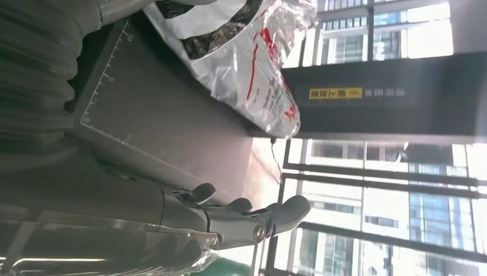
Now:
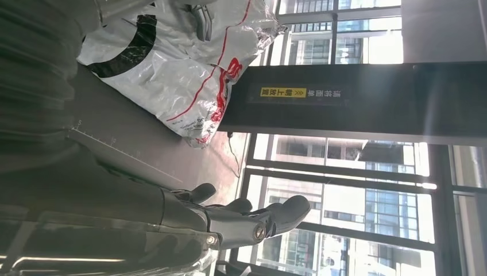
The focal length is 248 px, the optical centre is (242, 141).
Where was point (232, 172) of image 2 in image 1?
[273, 179]
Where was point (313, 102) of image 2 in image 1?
[372, 103]
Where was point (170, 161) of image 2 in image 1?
[217, 171]
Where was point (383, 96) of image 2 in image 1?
[459, 92]
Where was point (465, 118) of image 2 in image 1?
out of view
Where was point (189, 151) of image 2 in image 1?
[234, 160]
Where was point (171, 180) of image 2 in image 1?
[219, 191]
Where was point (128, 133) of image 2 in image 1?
[178, 144]
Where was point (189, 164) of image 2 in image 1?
[235, 174]
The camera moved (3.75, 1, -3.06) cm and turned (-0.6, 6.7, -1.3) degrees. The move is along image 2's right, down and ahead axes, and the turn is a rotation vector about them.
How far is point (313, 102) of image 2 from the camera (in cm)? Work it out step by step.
Same point in image 1: (372, 103)
Lens distortion: small
Corrected for the turn = (372, 103) rotated by (0.6, -6.7, 1.3) degrees = (338, 105)
Shift in x = 338 - 313 = 25 px
Pixels from centre = 338 - 242 = 96 px
Depth = (focal length · move right - pixels from centre · move ahead) / shift = (248 · 3.75 - 96 · (-3.06)) / 25 = (930 - (-293.76)) / 25 = 1223.76 / 25 = 49.0 cm
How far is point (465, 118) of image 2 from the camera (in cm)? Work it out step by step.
Same point in image 1: out of view, so can't triangulate
Estimated depth ≈ 41.0 cm
